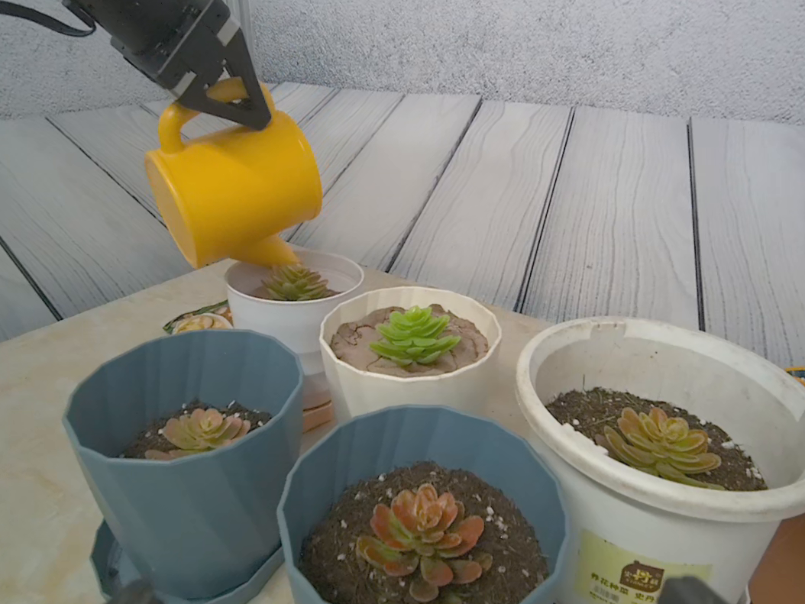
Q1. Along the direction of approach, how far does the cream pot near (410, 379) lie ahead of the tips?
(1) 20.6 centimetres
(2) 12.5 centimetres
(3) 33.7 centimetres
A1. (1)

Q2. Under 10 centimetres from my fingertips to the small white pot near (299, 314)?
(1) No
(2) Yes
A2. (1)

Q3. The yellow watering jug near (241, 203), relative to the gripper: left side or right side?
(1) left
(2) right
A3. (1)

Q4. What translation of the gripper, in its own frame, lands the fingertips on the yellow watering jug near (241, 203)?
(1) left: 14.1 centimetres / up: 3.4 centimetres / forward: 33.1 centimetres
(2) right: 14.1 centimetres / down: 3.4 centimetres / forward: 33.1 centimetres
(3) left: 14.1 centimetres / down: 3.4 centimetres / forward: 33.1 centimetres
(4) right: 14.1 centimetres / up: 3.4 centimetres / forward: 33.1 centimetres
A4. (3)

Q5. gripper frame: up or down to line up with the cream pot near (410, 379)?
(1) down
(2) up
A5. (1)

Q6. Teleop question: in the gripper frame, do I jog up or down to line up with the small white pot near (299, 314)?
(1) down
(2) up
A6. (1)

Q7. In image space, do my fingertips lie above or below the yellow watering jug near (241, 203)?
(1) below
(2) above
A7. (1)

